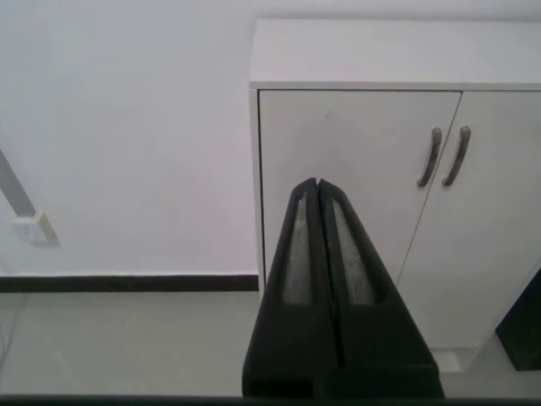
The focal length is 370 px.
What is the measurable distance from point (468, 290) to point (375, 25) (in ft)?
1.561

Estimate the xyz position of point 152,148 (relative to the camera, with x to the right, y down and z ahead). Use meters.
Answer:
(-0.233, -0.109, 0.748)

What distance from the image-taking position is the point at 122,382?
2.863ft

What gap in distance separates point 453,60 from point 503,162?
14.6 centimetres

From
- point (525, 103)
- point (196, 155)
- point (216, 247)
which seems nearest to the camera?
point (525, 103)

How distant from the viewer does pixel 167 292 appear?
1.029 metres

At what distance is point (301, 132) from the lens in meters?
0.424

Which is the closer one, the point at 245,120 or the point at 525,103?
the point at 525,103

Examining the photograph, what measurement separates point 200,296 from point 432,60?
81.9 cm

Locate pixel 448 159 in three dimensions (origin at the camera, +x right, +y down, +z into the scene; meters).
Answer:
(0.225, -0.055, 0.459)

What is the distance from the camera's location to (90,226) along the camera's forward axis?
0.890m

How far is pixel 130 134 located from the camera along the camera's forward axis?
73.0 centimetres

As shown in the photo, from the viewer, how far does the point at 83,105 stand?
0.691 m

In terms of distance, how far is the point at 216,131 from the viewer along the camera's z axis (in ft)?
2.365

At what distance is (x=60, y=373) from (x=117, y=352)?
133 millimetres

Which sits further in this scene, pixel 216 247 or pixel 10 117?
pixel 216 247

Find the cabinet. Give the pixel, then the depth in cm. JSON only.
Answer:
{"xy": [435, 169], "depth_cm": 47.1}

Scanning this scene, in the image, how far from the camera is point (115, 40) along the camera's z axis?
0.619m
